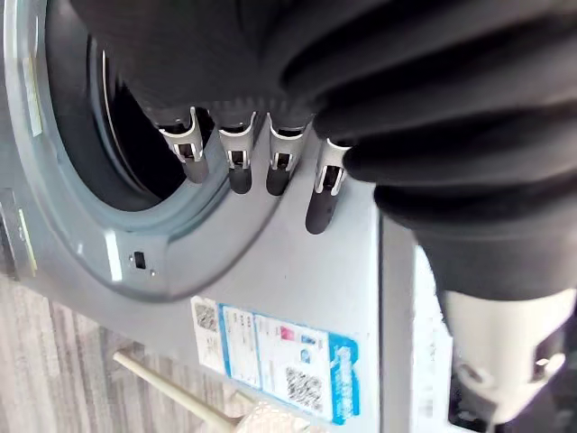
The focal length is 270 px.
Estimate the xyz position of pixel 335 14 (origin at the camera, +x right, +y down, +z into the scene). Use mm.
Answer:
(7, -36, 46)

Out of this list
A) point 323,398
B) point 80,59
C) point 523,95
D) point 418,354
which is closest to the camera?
point 523,95

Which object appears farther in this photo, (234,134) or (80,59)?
(80,59)

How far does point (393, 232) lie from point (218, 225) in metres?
0.126

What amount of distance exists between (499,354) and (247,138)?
0.411 feet

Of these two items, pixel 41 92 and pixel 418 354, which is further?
pixel 41 92

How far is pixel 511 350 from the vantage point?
0.064 metres

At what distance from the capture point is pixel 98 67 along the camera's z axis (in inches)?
11.52

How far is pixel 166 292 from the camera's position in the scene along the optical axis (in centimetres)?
24.1

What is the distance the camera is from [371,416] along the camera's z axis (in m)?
0.143

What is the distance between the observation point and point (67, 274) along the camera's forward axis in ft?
1.141

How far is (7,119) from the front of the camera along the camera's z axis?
1.125 ft

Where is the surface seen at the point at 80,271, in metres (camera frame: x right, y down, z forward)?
(-0.257, 0.053, 0.325)

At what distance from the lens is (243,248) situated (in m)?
0.184

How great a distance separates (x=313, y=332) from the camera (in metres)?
0.159

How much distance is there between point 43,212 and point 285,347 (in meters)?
0.369

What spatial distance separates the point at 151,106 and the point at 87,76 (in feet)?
1.045

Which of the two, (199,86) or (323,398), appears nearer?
(199,86)

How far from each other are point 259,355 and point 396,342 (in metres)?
0.103

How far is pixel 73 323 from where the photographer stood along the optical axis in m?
0.599

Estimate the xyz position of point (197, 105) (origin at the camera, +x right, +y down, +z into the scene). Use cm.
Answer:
(-2.7, -3.2, 7.4)

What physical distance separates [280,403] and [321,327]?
7.3 centimetres

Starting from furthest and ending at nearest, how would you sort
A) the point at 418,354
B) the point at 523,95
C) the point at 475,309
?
the point at 418,354, the point at 475,309, the point at 523,95
